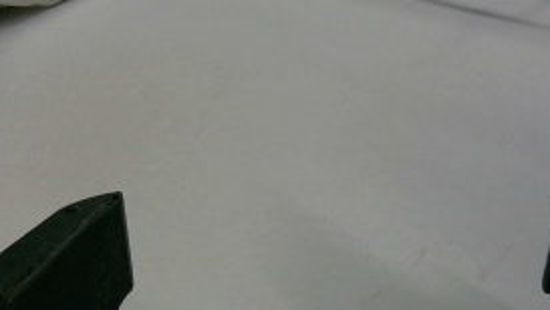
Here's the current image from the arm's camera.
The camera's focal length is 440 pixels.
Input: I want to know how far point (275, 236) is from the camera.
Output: 15.6 cm
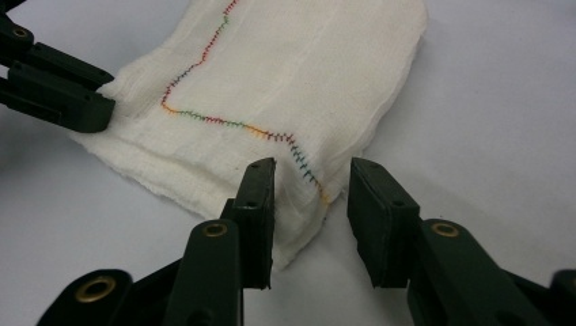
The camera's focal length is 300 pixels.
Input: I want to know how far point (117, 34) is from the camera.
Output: 22.4 cm
